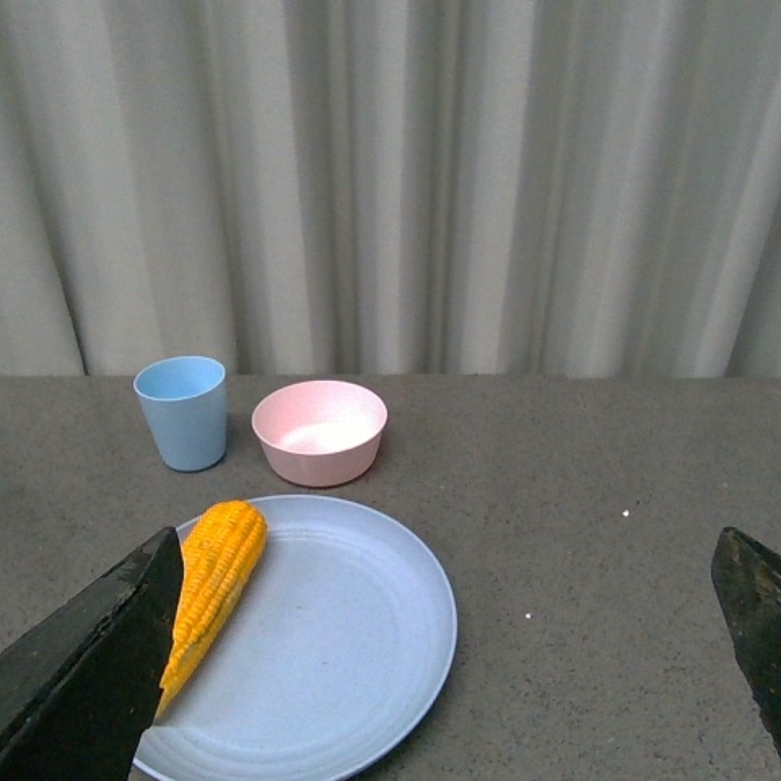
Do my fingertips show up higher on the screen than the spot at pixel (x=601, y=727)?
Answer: Yes
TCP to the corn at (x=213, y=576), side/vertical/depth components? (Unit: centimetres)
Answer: Left: 11.5 centimeters, down: 23.3 centimeters and forward: 22.1 centimeters
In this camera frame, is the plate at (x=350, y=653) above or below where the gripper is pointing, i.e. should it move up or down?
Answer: Down
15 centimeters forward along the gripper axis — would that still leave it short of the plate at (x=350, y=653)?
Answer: Yes
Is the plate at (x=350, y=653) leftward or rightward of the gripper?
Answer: Left
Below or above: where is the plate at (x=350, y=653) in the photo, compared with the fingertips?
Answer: Below
